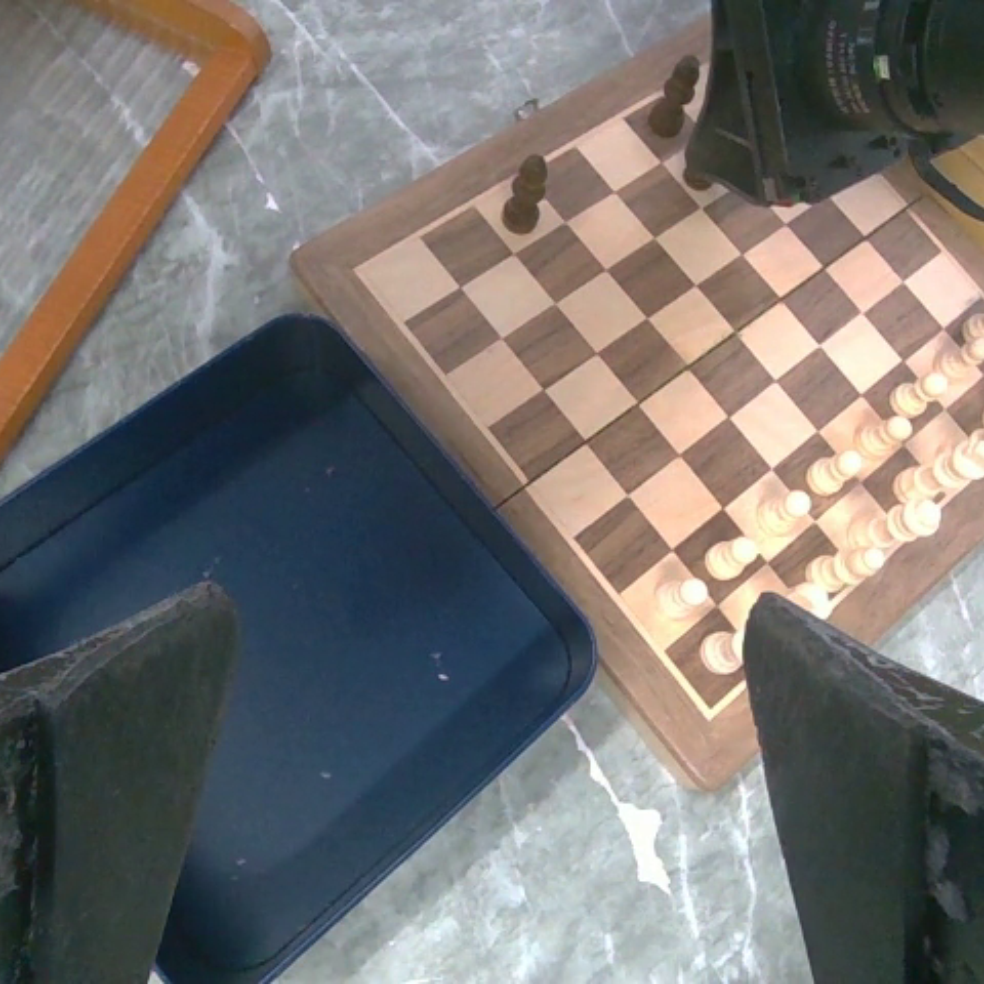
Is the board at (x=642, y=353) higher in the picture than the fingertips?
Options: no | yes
yes
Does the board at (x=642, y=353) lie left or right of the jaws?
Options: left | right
right
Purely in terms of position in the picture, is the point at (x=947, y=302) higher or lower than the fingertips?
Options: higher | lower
higher
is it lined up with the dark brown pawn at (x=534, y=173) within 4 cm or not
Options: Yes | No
No
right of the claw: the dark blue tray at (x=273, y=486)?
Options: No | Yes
No
